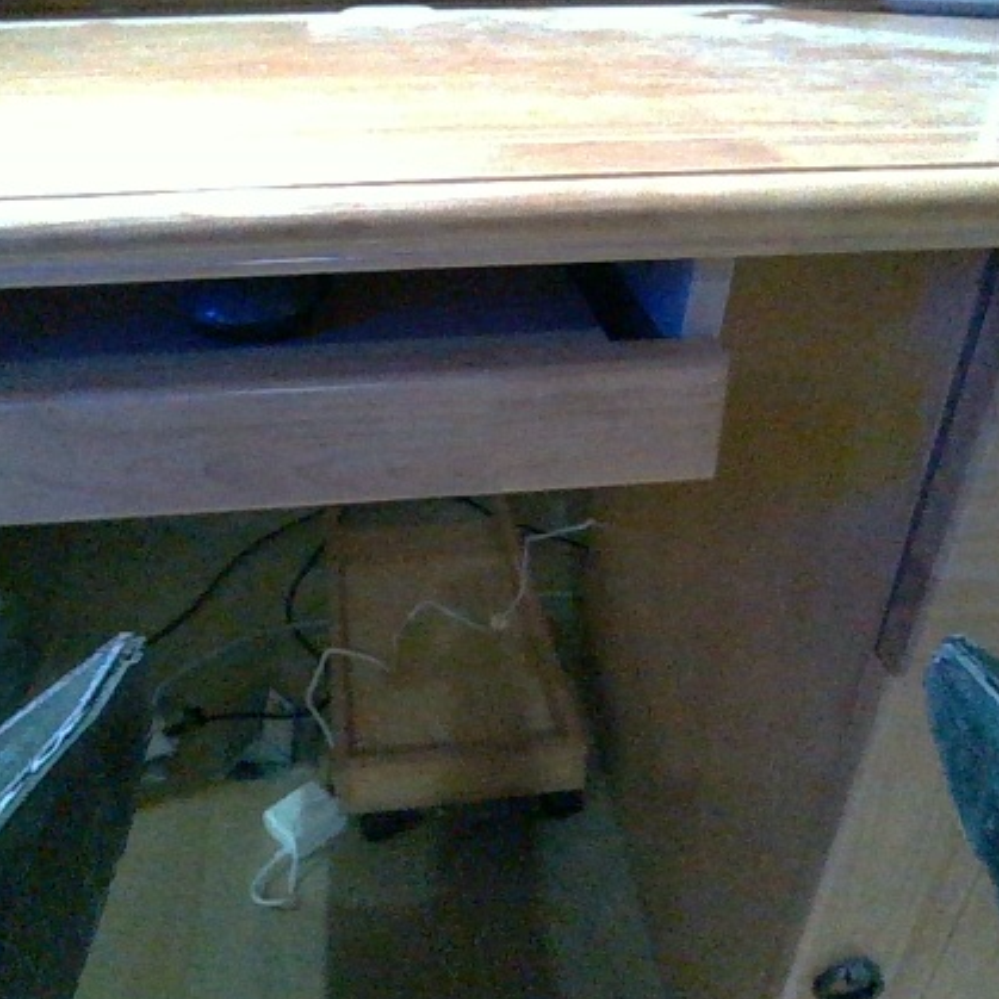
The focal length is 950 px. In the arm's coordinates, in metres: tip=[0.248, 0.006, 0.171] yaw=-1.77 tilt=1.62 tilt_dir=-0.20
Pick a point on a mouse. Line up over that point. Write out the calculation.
Mouse: at (256, 306)
Going straight down, the gripper lands at: (527, 691)
Offset right in the image ≈ -0.074 m
Offset up in the image ≈ 0.214 m
Image right, in the arm's axes = (cos(yaw), sin(yaw)) = (cos(-1.77), sin(-1.77)) = (-0.198, -0.980)
Image up, in the arm's axes = (-sin(yaw), cos(yaw)) = (0.980, -0.198)
Move = offset right · image right + offset up · image up = -0.074 · (-0.198, -0.980) + 0.214 · (0.980, -0.198) = (0.224, 0.030) m
Target = tip + move = (0.248, 0.006) + (0.224, 0.030) = (0.472, 0.036) m
Distance to move = √(0.224² + 0.030²) = 0.226 m
Lined up before the move (within 0.02 m)? 0.226 ≥ 0.02, so no
